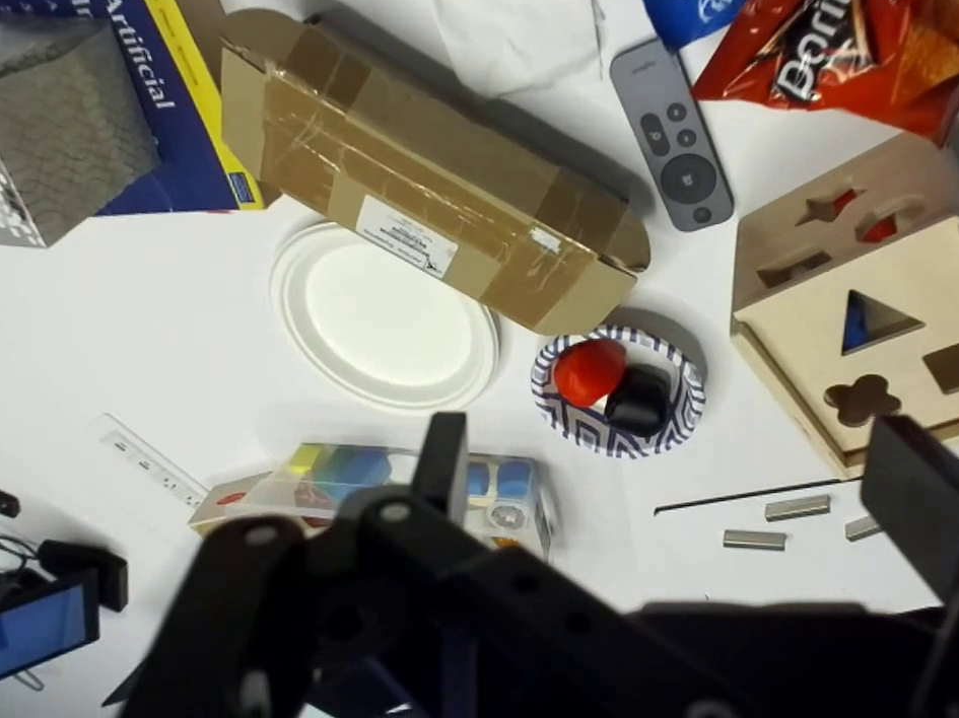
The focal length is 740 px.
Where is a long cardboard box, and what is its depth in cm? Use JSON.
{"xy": [437, 170], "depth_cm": 49.0}
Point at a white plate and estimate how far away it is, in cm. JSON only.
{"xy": [387, 312], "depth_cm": 69.2}
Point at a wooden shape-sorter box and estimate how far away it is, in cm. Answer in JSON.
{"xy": [894, 322], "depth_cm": 43.8}
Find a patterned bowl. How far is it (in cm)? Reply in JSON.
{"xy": [569, 419], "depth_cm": 68.4}
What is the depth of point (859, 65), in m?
0.386
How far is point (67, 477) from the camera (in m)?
1.048
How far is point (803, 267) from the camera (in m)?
0.463
